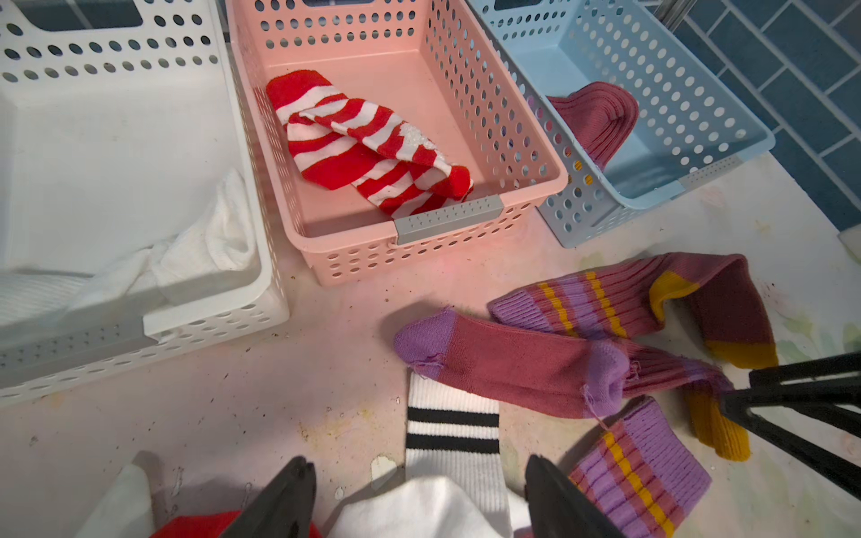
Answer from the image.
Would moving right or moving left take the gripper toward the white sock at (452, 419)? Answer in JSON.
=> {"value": "right"}
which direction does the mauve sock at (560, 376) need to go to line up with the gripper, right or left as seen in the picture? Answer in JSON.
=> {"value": "left"}
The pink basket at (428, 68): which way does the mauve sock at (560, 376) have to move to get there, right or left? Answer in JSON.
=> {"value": "left"}
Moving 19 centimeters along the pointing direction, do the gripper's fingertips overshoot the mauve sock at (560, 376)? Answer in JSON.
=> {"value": true}
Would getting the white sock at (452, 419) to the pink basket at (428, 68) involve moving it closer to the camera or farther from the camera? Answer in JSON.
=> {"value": "farther"}
